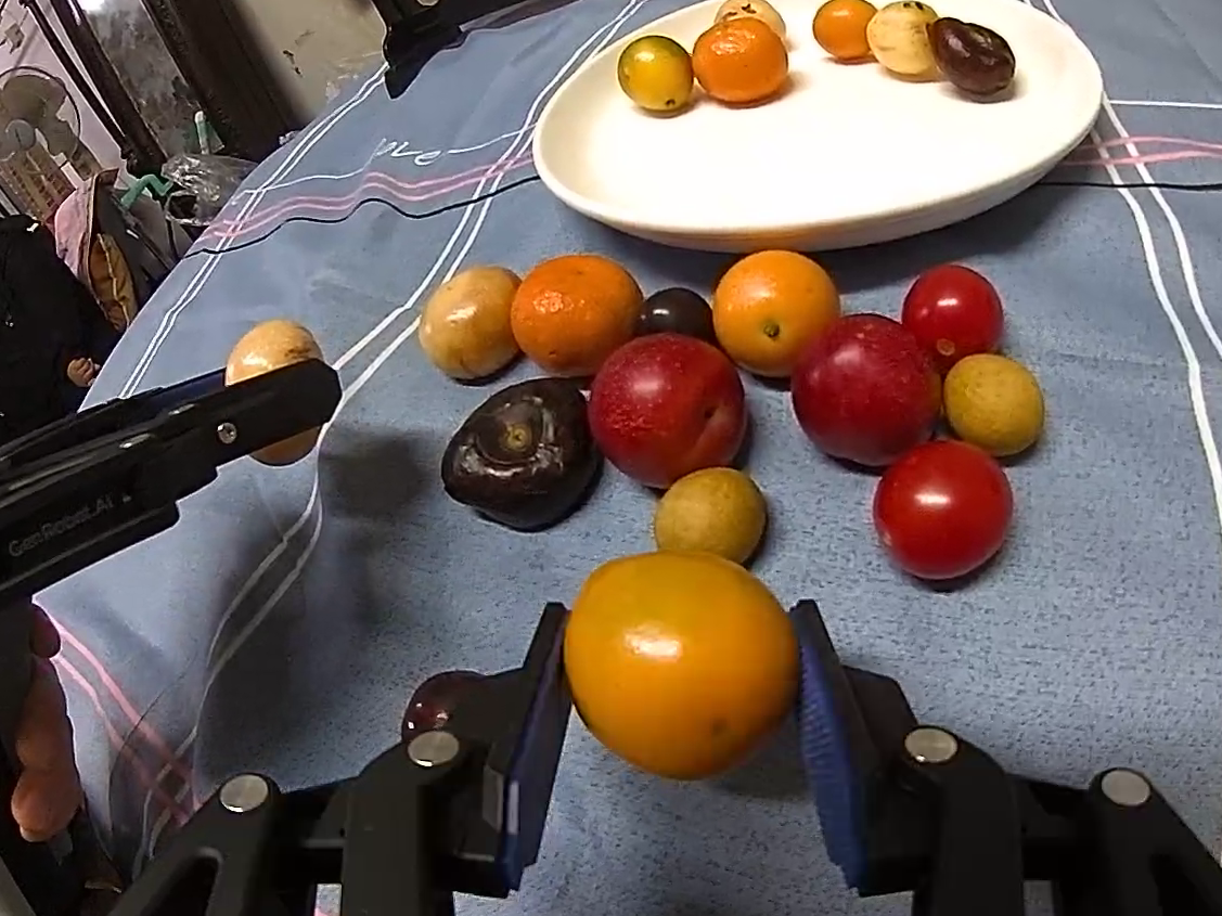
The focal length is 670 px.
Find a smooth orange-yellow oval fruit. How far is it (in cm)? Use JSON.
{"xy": [681, 663], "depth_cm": 9.4}
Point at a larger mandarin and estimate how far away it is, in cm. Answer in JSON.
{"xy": [575, 315], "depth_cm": 20.4}
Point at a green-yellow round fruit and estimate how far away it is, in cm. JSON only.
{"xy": [653, 74], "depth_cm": 28.9}
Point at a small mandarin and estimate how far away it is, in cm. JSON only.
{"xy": [738, 61], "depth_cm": 27.3}
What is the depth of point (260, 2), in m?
1.13
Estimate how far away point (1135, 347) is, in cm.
16.4
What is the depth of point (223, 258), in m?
0.42
